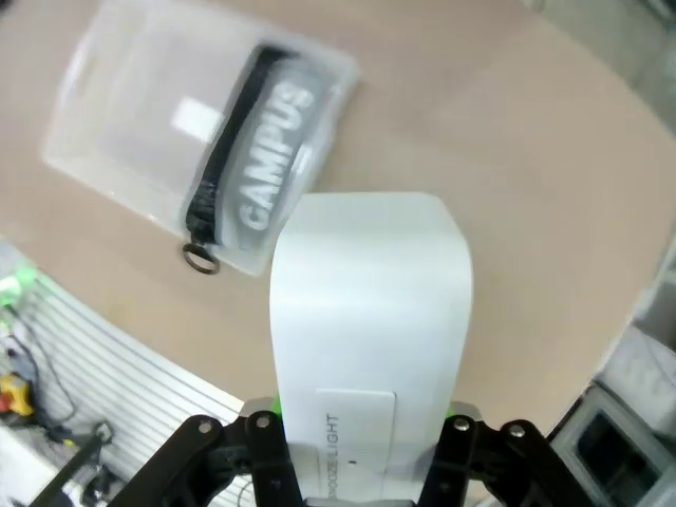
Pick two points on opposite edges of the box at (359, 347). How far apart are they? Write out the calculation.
True size: about 4.8 cm
Opposite edges: (273, 347), (463, 347)
Apparent size = 463 - 273 = 190 px
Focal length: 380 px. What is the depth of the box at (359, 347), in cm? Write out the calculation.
Depth = focal length * true size / apparent size = 380 * 4.8 / 190 = 9.6 cm
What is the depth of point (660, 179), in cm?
36.7
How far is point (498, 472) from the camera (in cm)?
10.2
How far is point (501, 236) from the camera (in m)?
0.40
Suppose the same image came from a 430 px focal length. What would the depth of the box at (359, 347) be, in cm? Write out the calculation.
Depth = focal length * true size / apparent size = 430 * 4.8 / 190 = 10.9 cm
